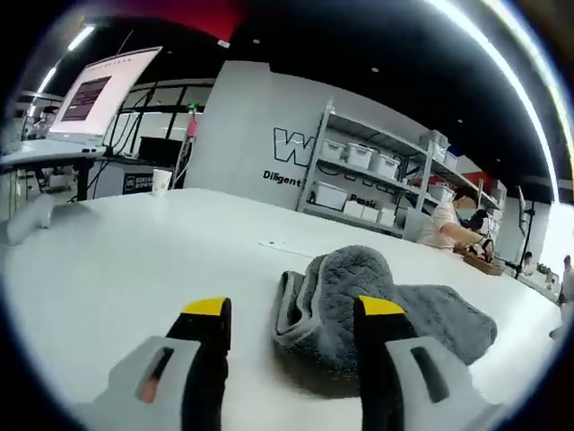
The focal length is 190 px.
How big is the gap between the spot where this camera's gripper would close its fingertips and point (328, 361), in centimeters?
6.4

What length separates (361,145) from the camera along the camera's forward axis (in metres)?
2.139

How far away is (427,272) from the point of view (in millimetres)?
448

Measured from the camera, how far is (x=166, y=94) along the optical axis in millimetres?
2697

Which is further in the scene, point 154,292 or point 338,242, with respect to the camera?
point 338,242

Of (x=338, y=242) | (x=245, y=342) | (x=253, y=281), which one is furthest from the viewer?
(x=338, y=242)

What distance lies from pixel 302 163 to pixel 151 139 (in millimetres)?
2802

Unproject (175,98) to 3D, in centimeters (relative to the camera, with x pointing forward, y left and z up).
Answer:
(273.6, 230.3, 232.2)

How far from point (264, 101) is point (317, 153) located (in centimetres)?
129.4

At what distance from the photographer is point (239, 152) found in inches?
99.70

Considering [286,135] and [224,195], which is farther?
[286,135]

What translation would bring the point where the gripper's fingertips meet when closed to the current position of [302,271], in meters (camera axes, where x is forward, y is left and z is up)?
(0.187, -0.022, -0.045)

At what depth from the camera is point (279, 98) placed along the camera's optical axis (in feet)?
8.028

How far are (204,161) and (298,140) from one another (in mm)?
1395

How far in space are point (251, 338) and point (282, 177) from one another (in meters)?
2.628

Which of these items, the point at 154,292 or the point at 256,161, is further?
the point at 256,161

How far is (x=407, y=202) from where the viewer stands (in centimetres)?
281.9

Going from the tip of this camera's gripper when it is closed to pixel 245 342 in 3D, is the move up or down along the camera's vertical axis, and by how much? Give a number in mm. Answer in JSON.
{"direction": "down", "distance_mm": 61}

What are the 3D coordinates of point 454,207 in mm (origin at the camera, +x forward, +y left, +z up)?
(1077, -1279, 56)

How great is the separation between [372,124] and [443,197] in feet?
5.278

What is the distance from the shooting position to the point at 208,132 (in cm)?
238.4

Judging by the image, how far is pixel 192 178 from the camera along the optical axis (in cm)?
247.9

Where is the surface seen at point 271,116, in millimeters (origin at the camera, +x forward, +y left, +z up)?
(2498, 285, 1435)

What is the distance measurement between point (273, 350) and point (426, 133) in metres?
3.362

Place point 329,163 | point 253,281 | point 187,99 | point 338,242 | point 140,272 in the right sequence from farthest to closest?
point 187,99, point 329,163, point 338,242, point 253,281, point 140,272

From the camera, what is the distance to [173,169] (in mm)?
2245

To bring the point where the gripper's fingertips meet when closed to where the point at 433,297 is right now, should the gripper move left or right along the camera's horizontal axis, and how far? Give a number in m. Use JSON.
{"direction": "right", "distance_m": 0.236}
